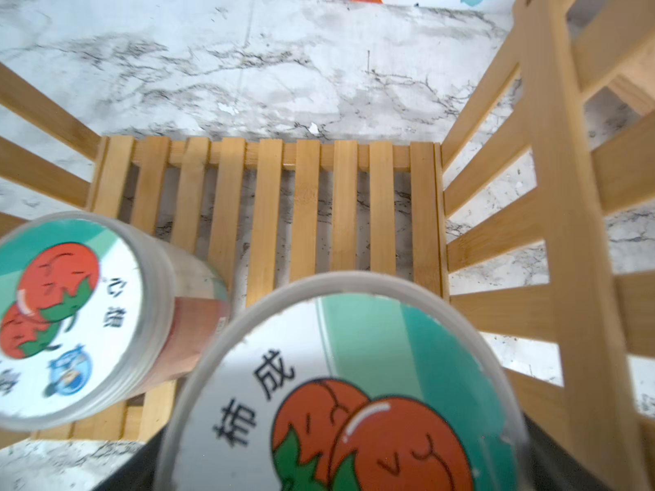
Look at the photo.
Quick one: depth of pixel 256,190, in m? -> Around 0.225 metres.
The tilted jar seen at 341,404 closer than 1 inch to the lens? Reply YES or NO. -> NO
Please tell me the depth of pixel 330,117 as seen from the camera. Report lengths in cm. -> The camera is 25.8 centimetres from pixel 330,117.
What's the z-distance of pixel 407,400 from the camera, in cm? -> Looks like 6.0 centimetres.
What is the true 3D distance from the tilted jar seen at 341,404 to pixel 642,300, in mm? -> Close to 89 millimetres.
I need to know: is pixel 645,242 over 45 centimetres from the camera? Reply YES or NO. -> NO
